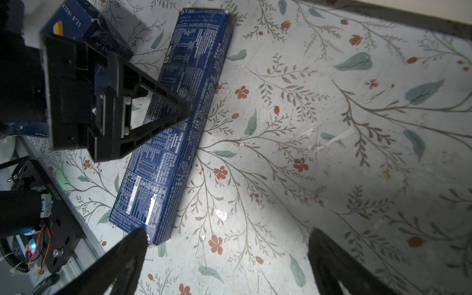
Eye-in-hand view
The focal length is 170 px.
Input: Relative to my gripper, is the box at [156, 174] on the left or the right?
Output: Left.
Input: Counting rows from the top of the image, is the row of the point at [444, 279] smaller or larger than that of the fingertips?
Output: Larger.
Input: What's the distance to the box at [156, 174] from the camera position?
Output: 18.5 centimeters.
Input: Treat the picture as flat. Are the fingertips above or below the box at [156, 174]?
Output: Below.
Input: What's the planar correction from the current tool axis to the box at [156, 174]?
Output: Left by 8.2 centimeters, down by 2.2 centimeters.
